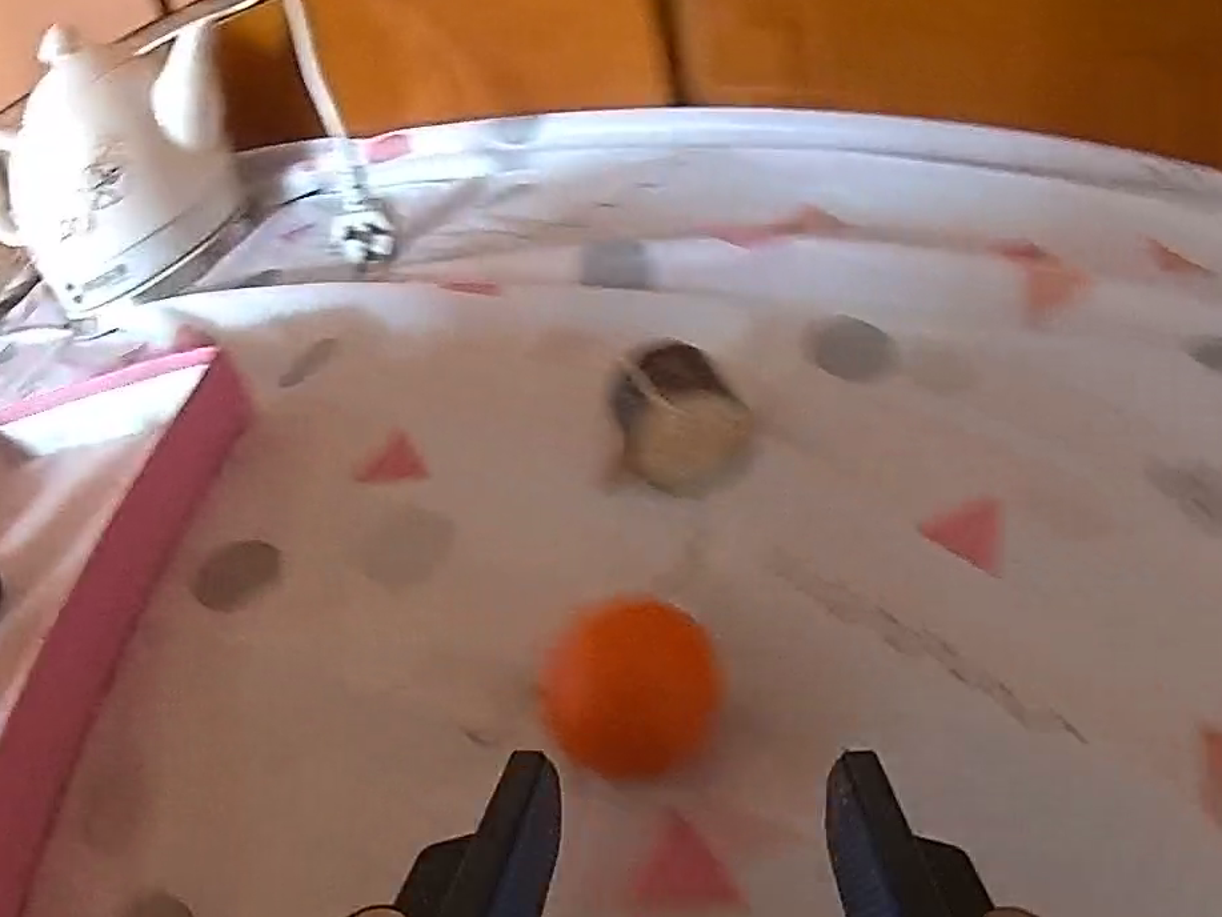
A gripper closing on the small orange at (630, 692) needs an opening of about 3.7 cm.
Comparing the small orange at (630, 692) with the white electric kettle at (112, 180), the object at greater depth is the white electric kettle.
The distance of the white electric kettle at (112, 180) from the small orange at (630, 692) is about 44.1 cm.
